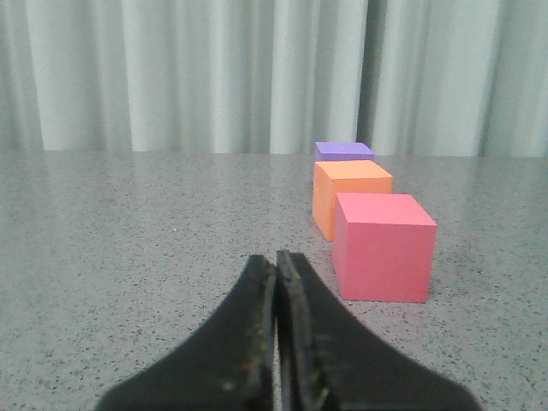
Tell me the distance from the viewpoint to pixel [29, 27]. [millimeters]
631

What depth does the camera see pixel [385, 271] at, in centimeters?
29.2

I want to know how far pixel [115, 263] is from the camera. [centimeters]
34.3

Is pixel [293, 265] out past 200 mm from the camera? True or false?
false

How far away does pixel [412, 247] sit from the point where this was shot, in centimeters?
28.5

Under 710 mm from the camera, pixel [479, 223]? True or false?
true

